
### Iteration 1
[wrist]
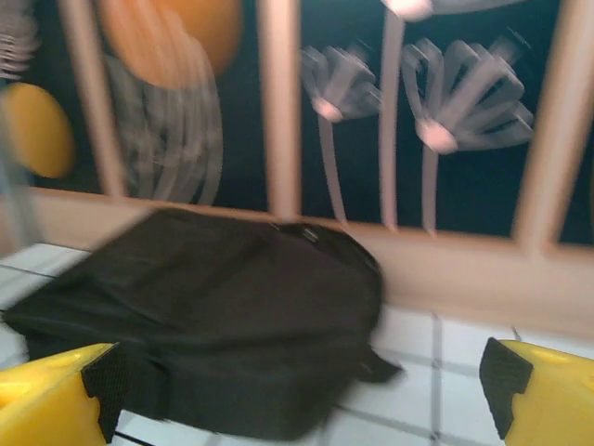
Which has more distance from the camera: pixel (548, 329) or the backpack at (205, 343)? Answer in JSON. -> {"estimate": "pixel (548, 329)"}
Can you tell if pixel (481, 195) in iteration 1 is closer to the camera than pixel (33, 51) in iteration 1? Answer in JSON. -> {"estimate": true}
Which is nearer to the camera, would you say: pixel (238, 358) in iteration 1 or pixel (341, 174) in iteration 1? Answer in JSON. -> {"estimate": "pixel (238, 358) in iteration 1"}

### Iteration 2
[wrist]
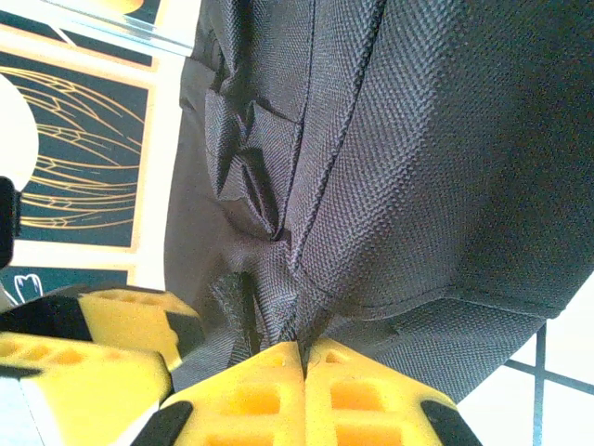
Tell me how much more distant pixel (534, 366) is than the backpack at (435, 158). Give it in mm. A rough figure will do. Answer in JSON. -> {"estimate_mm": 84}
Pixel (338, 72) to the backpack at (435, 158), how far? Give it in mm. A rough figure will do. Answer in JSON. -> {"estimate_mm": 26}
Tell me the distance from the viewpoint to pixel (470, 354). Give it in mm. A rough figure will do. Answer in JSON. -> {"estimate_mm": 117}

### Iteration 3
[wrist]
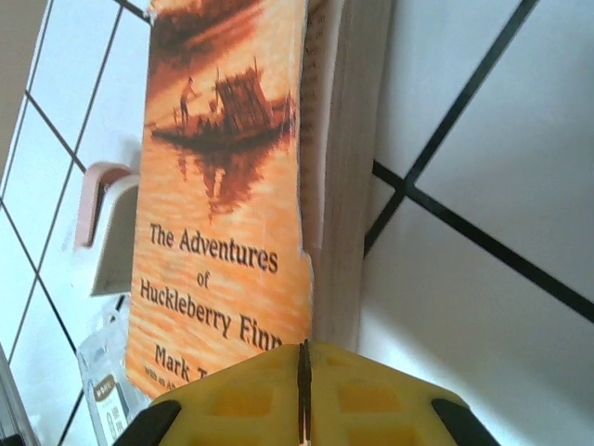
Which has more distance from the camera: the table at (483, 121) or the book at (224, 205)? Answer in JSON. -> {"estimate": "book"}
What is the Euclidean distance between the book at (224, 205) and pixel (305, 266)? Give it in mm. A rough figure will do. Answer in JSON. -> {"estimate_mm": 38}
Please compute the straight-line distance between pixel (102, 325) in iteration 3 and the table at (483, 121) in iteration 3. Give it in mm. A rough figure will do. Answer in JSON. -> {"estimate_mm": 215}
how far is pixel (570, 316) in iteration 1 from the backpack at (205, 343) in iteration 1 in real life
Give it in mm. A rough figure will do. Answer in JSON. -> {"estimate_mm": 485}

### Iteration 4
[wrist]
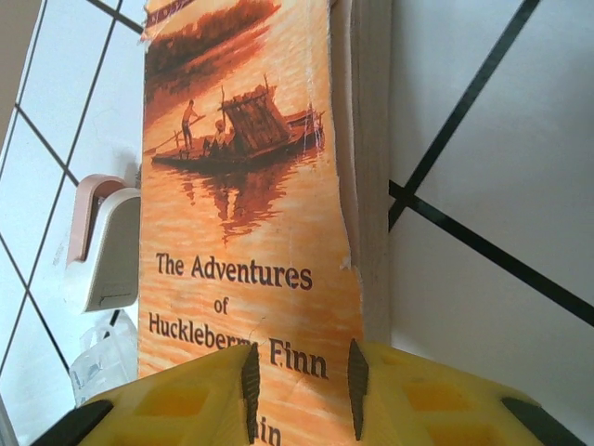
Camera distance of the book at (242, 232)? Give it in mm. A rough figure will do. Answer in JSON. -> {"estimate_mm": 119}
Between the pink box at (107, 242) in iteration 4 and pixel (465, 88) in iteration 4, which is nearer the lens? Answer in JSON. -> {"estimate": "pixel (465, 88) in iteration 4"}
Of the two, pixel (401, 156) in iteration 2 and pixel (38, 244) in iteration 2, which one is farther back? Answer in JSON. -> {"estimate": "pixel (38, 244) in iteration 2"}
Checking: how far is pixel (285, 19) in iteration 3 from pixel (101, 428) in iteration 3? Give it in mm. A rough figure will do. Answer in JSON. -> {"estimate_mm": 206}
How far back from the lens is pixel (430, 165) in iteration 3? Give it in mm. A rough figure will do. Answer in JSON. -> {"estimate_mm": 108}
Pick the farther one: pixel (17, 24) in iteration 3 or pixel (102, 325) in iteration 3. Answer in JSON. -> {"estimate": "pixel (17, 24) in iteration 3"}
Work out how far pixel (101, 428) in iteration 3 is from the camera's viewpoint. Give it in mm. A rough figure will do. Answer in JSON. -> {"estimate_mm": 186}
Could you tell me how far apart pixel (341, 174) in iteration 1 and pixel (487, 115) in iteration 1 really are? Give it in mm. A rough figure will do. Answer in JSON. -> {"estimate_mm": 201}
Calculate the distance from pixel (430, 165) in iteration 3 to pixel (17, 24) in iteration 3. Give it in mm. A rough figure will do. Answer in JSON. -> {"estimate_mm": 354}
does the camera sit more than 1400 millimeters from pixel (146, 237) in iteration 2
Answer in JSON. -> {"estimate": false}
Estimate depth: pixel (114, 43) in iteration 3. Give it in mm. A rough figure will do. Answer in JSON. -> {"estimate_mm": 212}
